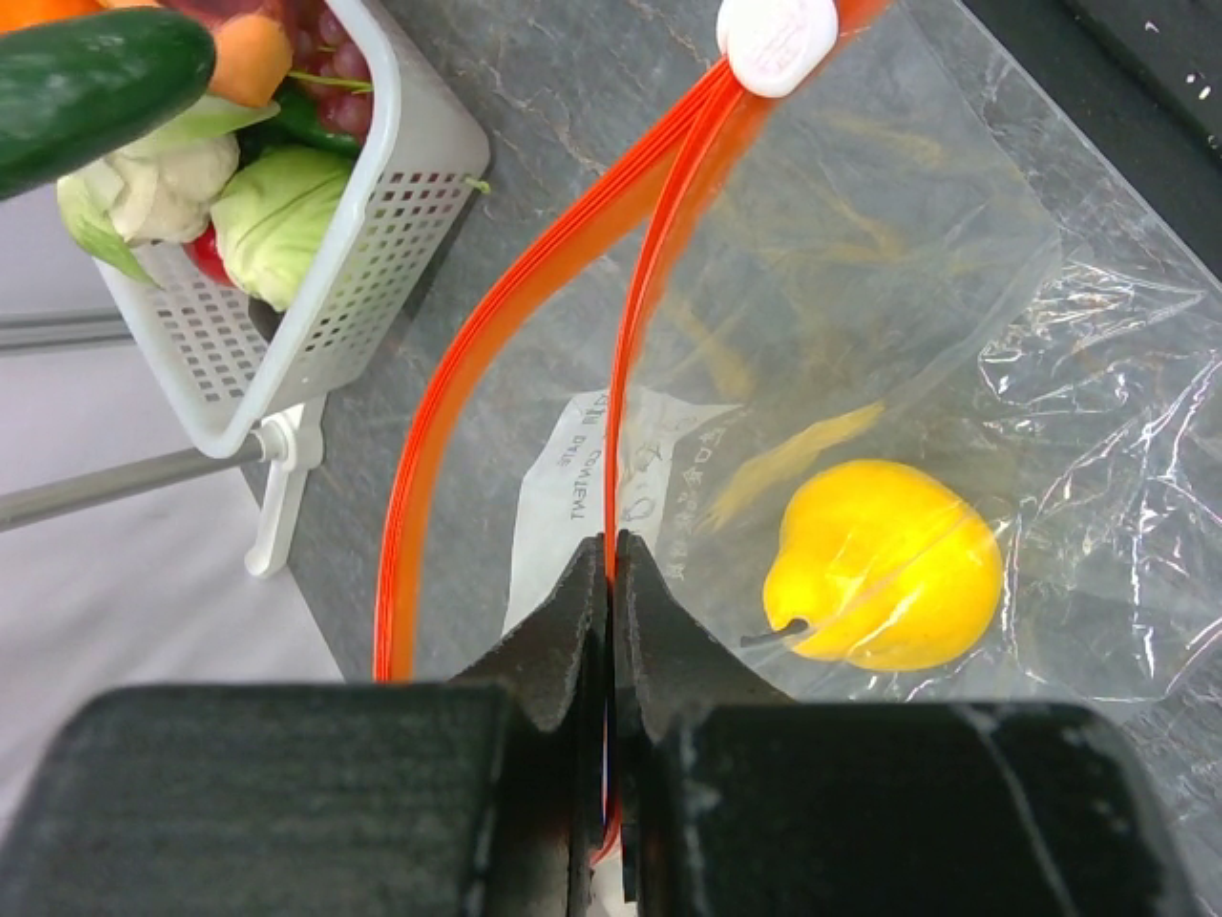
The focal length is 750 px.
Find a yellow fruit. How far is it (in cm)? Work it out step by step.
Location: (888, 564)
Edge pixels: (782, 546), (999, 589)
Span in the image = √((999 - 782)² + (589 - 546)²) = 221 px
Real span ≈ 7.2 cm
Distance = focal length · real span / span in the image = 750 · 7.2 / 221 = 24.4 cm
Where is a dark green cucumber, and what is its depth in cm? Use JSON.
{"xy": [96, 81], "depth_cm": 21.7}
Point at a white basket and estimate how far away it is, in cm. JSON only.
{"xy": [222, 377], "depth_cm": 46.3}
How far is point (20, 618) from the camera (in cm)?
61.0
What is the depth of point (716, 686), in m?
0.081
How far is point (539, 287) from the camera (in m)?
0.156
